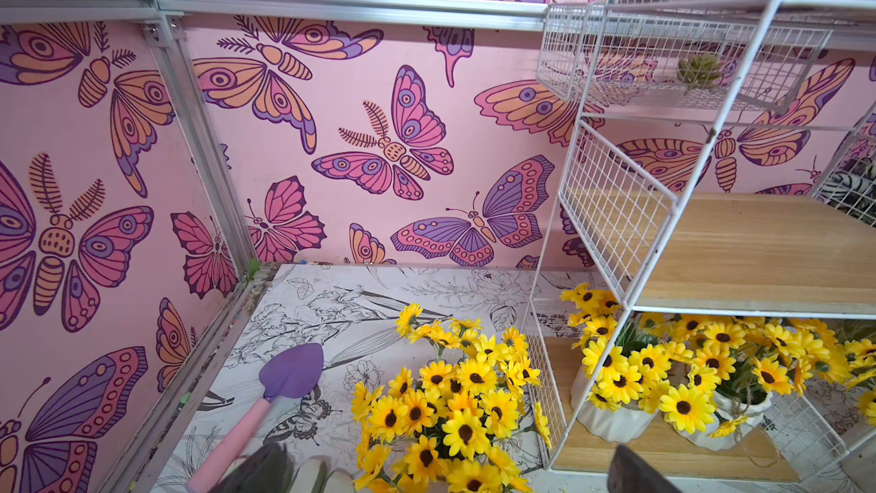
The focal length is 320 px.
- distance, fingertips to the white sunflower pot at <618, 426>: 365 mm.
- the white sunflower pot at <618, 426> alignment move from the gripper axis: Right: 200 mm; down: 228 mm.
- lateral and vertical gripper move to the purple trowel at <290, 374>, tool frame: Left: 219 mm; down: 227 mm.
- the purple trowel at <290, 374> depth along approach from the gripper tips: 285 mm.
